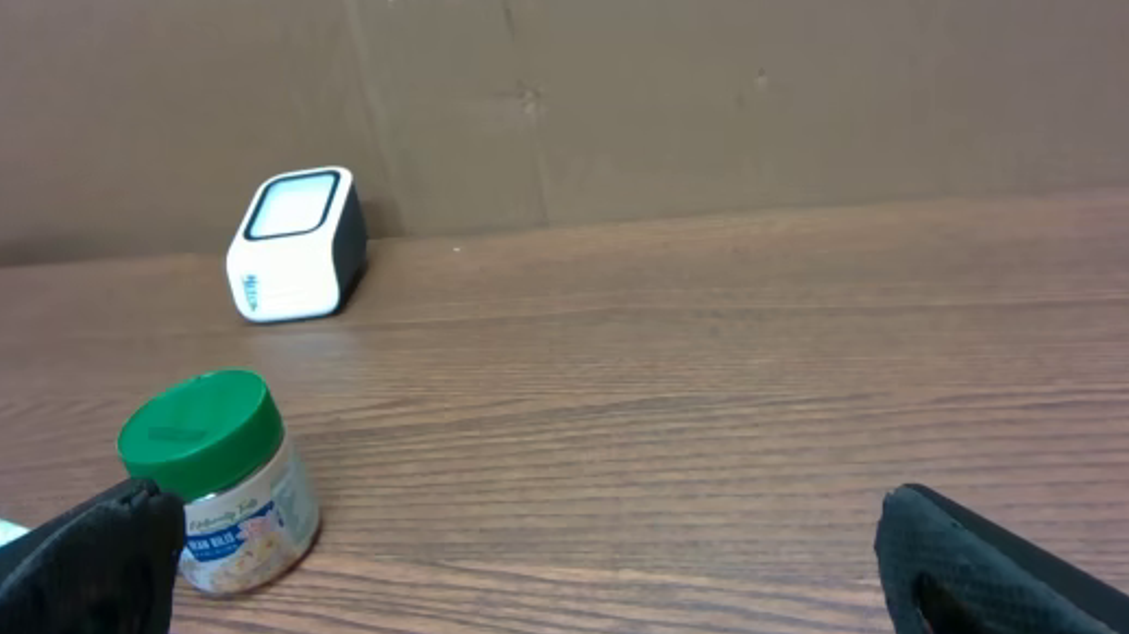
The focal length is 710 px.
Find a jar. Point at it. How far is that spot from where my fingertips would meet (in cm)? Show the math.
Where the fingertips would meet: at (541, 518), depth ≈ 9.5 cm
Jar: at (203, 439), depth ≈ 29.9 cm
Forward = object depth - fingertip depth = 29.9 - 9.5 = 20.4 cm
Right of the fingertips ≈ -14.4 cm
Down from the fingertips ≈ 4.2 cm
Total distance = √(forward² + right² + down²) = √(20.4² + (-14.4)² + 4.2²) = 25.3 cm
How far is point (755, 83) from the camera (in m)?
0.564
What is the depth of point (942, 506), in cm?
8.2
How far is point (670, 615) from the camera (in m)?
0.281
